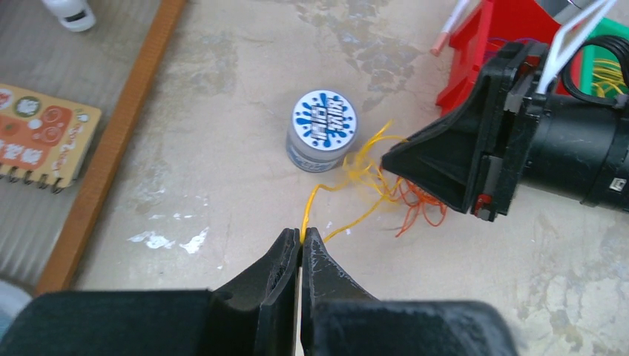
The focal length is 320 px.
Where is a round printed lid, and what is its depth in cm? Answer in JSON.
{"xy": [324, 114], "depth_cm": 29.1}
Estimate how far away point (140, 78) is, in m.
0.317
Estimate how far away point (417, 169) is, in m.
0.244
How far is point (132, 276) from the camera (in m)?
0.300
